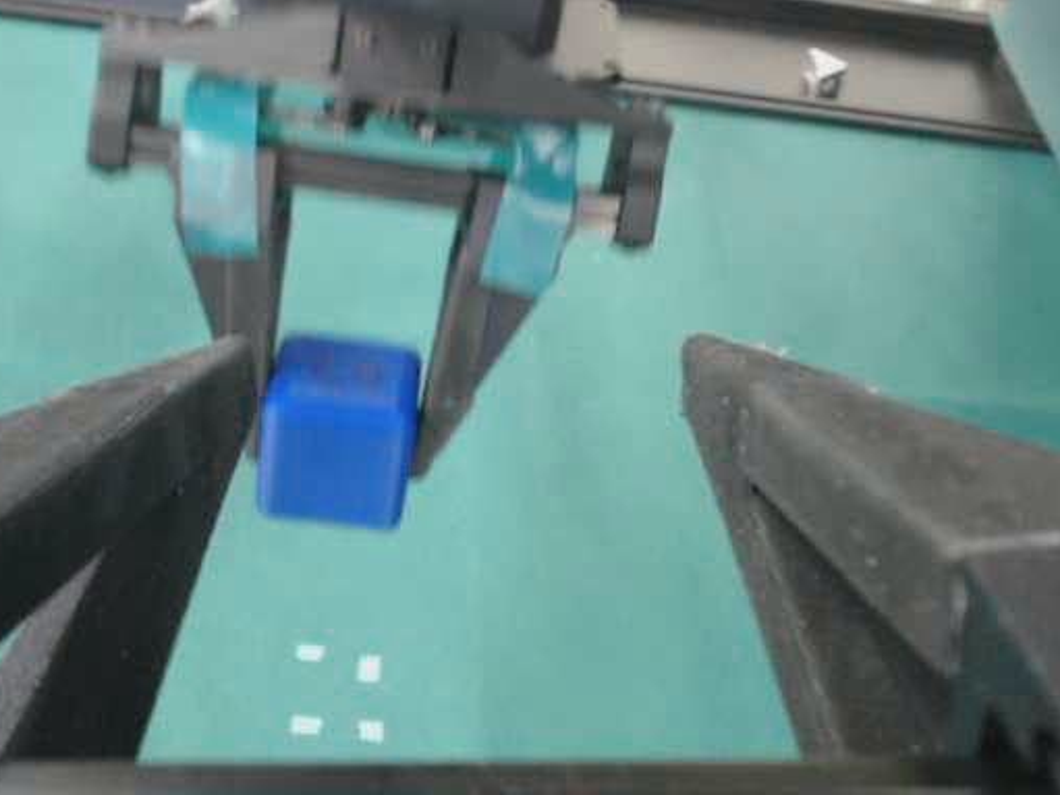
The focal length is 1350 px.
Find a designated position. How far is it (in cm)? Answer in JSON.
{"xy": [335, 690], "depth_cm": 43.2}
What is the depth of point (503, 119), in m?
0.27
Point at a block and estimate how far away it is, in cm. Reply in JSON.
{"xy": [335, 430], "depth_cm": 26.7}
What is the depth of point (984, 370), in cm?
61.4
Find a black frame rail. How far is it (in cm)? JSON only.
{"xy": [812, 111], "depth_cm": 75.9}
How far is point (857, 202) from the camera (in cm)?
70.5
